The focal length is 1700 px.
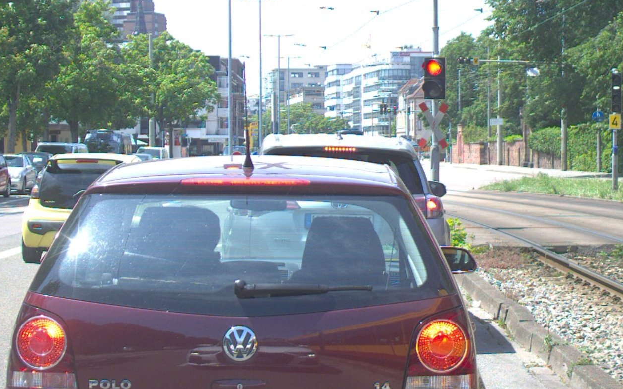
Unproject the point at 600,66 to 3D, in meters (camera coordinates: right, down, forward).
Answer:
(11.81, -5.22, 69.42)

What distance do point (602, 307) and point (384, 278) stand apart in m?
11.3

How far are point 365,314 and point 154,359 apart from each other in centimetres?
66

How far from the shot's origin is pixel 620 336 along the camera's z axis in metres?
14.2

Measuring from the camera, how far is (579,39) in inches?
2972

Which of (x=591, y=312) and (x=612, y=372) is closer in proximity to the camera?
(x=612, y=372)

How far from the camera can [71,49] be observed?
2894 inches

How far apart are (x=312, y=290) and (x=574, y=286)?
1417cm

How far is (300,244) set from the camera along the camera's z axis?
5245 millimetres

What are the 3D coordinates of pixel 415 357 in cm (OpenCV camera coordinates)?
(32, 50, 523)

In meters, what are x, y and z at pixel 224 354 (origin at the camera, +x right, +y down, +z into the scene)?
(-0.26, 0.47, 5.08)

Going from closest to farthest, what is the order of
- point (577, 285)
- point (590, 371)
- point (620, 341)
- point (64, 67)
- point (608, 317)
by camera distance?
point (590, 371) < point (620, 341) < point (608, 317) < point (577, 285) < point (64, 67)

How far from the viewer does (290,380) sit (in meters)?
5.16

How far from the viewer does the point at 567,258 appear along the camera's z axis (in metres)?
22.4

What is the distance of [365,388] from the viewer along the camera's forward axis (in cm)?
520

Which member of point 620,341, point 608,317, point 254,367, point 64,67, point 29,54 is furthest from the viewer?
point 64,67

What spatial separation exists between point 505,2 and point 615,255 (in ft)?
179

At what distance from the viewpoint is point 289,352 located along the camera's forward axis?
5219mm

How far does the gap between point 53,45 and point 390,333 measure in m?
66.5

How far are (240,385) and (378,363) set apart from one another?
1.40ft

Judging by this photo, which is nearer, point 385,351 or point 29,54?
point 385,351

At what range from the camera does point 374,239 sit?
6507 mm

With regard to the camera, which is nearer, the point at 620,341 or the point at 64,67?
the point at 620,341
